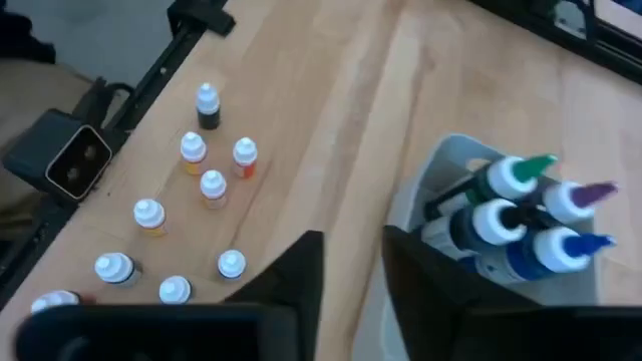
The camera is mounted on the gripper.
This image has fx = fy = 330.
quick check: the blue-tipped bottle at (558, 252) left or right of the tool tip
From what I can see, right.

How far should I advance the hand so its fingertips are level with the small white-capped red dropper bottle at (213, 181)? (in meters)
0.114 meters more.

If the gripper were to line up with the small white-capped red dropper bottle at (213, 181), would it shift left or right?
Should be left.

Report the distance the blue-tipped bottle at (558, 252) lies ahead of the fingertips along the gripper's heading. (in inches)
Approx. 3.2 inches.

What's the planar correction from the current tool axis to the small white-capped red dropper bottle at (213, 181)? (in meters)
Move 0.086 meters to the left and 0.022 meters down.

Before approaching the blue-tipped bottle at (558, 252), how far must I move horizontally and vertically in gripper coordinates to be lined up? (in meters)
To center the blue-tipped bottle at (558, 252) on the tool axis, the gripper moves 0.140 meters to the right and 0.059 meters down.

